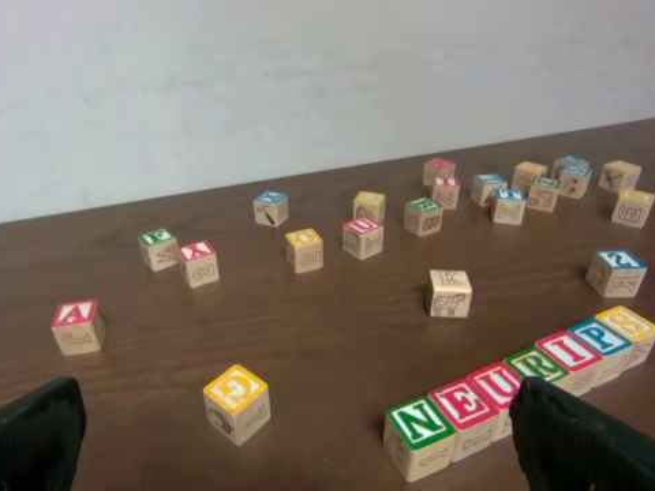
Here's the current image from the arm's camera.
Report the depth value at the point at x=500, y=370. In inches, please. A rough figure will do.
11 in
Check whether the distance from the camera to the point at x=223, y=111 exceeds 40 in.
no
please estimate depth for the point at x=625, y=147
In inches, please. A rough figure will do.
29 in
What's the depth of the point at x=496, y=83 in this frame? In inches, please. A rough figure will do.
28 in
Compute the depth of the point at x=579, y=307 in camera coordinates. In inches, please. A rough figure will do.
15 in
Quick one: depth of the point at x=135, y=373? In inches, please. A rough figure will do.
13 in
